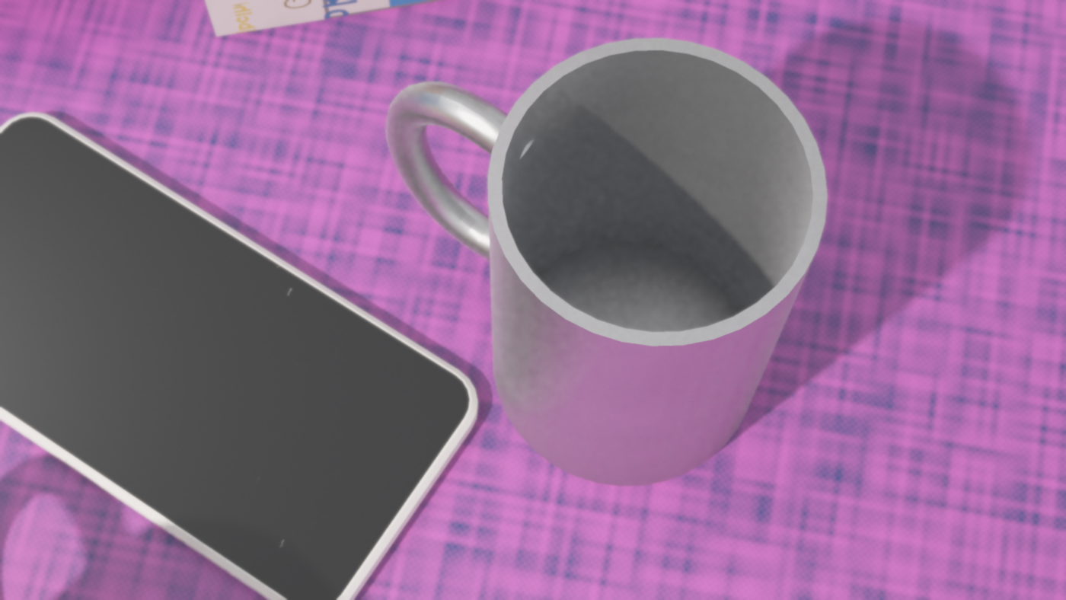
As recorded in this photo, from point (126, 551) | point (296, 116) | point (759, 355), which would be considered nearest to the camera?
point (759, 355)

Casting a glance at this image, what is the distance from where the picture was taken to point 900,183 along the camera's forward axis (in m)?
0.470

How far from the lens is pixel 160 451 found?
1.411 feet

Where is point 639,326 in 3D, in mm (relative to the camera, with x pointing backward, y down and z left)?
(-449, 7, -29)

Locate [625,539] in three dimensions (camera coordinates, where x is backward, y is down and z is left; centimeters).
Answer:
(-43.2, 6.2, -2.4)

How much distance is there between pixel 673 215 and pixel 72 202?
0.163 metres

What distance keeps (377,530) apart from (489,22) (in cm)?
15.6

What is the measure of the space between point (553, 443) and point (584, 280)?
5.3 cm

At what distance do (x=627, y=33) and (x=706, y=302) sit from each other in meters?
0.088

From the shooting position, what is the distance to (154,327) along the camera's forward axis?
17.42 inches

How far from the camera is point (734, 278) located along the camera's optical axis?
0.440 m

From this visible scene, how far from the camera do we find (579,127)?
0.387 meters

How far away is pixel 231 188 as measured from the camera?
0.467 metres

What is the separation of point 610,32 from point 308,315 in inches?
4.87

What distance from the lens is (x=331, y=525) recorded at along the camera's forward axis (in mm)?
424

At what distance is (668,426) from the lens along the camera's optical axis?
38.9cm

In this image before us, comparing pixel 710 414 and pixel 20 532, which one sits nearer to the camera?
pixel 710 414

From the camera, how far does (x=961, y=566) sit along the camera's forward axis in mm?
430

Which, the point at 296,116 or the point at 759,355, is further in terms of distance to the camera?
the point at 296,116

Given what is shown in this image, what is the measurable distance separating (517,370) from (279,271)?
0.087m

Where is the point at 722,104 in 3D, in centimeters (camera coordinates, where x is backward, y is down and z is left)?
(-37.5, -4.4, -4.3)

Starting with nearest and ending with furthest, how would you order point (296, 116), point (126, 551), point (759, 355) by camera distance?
1. point (759, 355)
2. point (126, 551)
3. point (296, 116)

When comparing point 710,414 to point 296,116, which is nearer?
point 710,414
